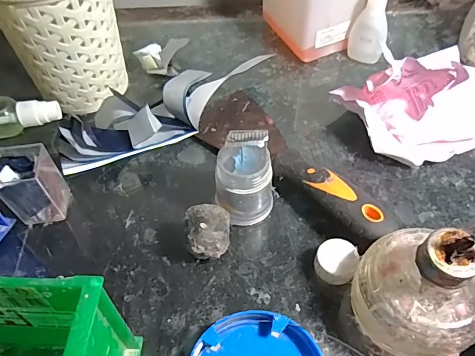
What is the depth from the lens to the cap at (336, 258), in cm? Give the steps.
Opposite edges: (336, 238), (336, 285)
Real size across the view ~ 3.3 cm
Apparent size = 285 - 238 = 47 px
Focal length ~ 410 px
Distance = focal length * real size / apparent size = 410 * 3.3 / 47 = 28.8 cm
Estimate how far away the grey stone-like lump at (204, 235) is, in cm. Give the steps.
Opposite edges: (207, 203), (207, 259)
Real size across the view ~ 3.9 cm
Apparent size = 259 - 203 = 56 px
Distance = focal length * real size / apparent size = 410 * 3.9 / 56 = 28.6 cm
